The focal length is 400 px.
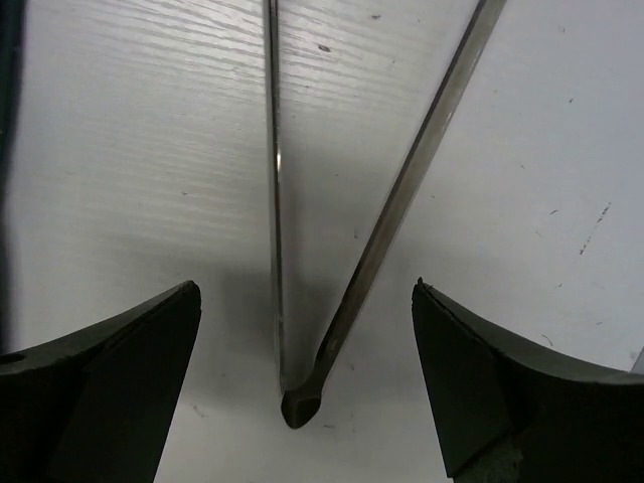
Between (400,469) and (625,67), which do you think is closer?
(625,67)

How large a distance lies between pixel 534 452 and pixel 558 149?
14.3 cm

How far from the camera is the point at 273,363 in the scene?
18.7 cm

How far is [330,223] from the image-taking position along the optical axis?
6.68 inches

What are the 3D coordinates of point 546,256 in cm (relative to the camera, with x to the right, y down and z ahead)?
(10.4, 0.4, 18.2)

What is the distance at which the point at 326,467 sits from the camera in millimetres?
208

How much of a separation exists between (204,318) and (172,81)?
0.10m

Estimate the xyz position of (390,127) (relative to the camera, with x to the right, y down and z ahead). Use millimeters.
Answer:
(28, -49, 160)

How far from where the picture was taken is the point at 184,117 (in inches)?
6.01

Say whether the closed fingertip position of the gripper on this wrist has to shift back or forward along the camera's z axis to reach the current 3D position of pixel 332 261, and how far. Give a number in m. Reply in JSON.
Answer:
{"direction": "forward", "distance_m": 0.025}

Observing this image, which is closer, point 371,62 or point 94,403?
point 94,403

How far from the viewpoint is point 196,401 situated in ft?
0.62

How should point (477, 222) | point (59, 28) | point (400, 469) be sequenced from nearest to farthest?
1. point (59, 28)
2. point (477, 222)
3. point (400, 469)

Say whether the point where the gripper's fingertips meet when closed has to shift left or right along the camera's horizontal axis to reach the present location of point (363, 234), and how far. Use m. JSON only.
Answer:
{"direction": "right", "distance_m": 0.024}

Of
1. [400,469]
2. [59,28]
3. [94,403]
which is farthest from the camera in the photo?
[400,469]

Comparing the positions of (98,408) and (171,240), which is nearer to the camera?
(98,408)

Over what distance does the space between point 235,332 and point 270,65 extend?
115 mm

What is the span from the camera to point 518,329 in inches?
7.57

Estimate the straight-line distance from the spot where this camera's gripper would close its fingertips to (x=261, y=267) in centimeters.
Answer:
3.2

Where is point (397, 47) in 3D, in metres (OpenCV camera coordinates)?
(0.029, -0.077, 0.151)

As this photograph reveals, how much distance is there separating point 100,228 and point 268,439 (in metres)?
0.13

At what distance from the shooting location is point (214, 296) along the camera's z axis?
17.5 centimetres

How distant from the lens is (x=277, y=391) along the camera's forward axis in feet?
0.63

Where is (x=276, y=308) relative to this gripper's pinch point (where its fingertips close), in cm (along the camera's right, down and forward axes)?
(-1.5, 1.1, 3.0)

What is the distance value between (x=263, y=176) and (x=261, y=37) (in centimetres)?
5.2

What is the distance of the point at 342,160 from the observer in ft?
0.53

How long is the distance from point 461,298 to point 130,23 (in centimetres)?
17.7
